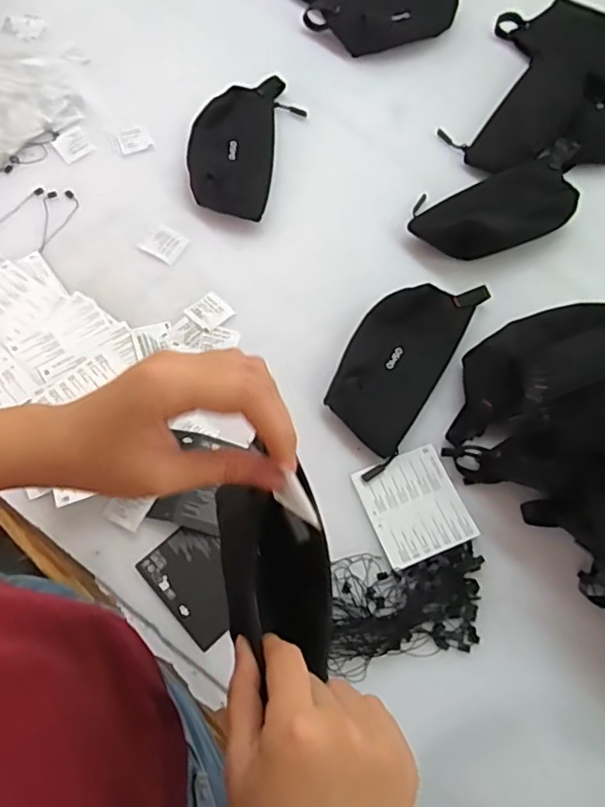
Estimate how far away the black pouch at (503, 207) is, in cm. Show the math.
Opposite edges: (407, 230), (578, 148)
Actual size ≈ 21.8 cm
Size in pixels = √((578 - 407)² + (230 - 148)²) = 190 px
Focal length ≈ 590 px
Distance = focal length · actual size / size in pixels = 590 · 21.8 / 190 = 67.7 cm
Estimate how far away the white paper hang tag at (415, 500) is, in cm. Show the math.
Opposite edges: (397, 455), (441, 553)
Actual size ≈ 10.2 cm
Size in pixels = √((441 - 397)² + (553 - 455)²) = 107 px
Distance = focal length · actual size / size in pixels = 590 · 10.2 / 107 = 56.2 cm
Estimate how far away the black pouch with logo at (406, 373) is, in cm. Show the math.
Opposite edges: (486, 286), (381, 459)
Actual size ≈ 20.7 cm
Size in pixels = √((486 - 381)² + (459 - 286)²) = 202 px
Distance = focal length · actual size / size in pixels = 590 · 20.7 / 202 = 60.5 cm
